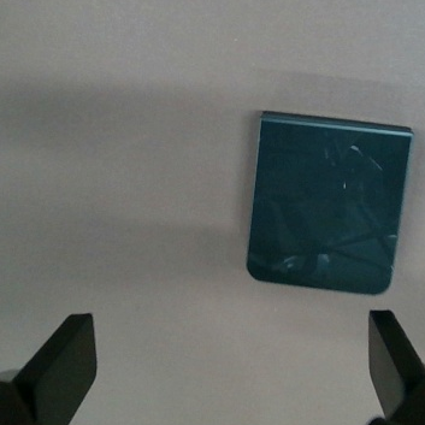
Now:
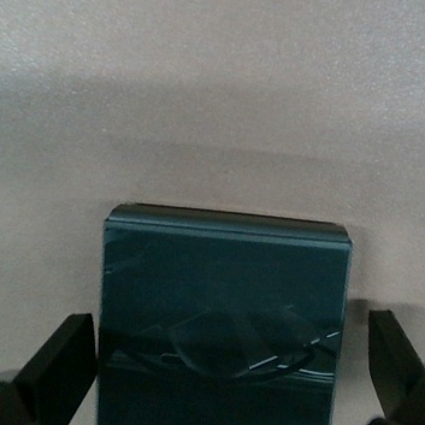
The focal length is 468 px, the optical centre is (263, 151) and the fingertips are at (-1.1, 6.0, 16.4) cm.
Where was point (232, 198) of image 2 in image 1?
[334, 108]
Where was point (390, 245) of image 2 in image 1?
out of view
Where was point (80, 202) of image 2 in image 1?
[234, 112]
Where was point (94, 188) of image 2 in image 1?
[244, 102]
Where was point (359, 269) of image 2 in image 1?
[416, 155]
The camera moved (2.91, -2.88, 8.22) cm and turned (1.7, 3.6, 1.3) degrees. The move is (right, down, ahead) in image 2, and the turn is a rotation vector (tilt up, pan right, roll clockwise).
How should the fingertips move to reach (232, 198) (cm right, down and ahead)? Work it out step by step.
In image 1: (334, 108)
Lens distortion: small
With the camera's turn undone = (334, 108) rotated by (-1.7, -3.6, -1.3) degrees = (303, 121)
Parallax in y = 121 − 198 = -77 px
Pixels from centre = 121 − 151 = -30 px
Depth = (focal length × move down − pixels from centre × move ahead) / parallax = (468 × (-2.88) − (-30) × 8.22) / (-77) = (-1347.84 − (-246.6)) / (-77) = -1101.24 / (-77) = 14.3 cm
Right of the camera = (x − centre x) × depth / focal length = (232 − 263) × 14.3 / 468 = -0.9 cm
Down from the camera = (y − centre y) × depth / focal length = (198 − 151) × 14.3 / 468 = 1.4 cm
From the fingertips = (right, down, depth) − fingertips = (-0.9, 1.4, 14.3) − (-1.1, 6.0, 16.4) = (0.2, -4.6, -2.1) cm
Between the fingers? no
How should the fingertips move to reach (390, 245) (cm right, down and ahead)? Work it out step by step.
In image 1: out of view, so can't triangulate
Estimated depth ≈ 14.5 cm
Right of the camera = (x − centre x) × depth / focal length = (390 − 263) × 14.5 / 468 = 3.9 cm
Down from the camera = (y − centre y) × depth / focal length = (245 − 151) × 14.5 / 468 = 2.9 cm
From the fingertips = (right, down, depth) − fingertips = (3.9, 2.9, 14.5) − (-1.1, 6.0, 16.4) = (5.0, -3.1, -1.9) cm
Between the fingers? no
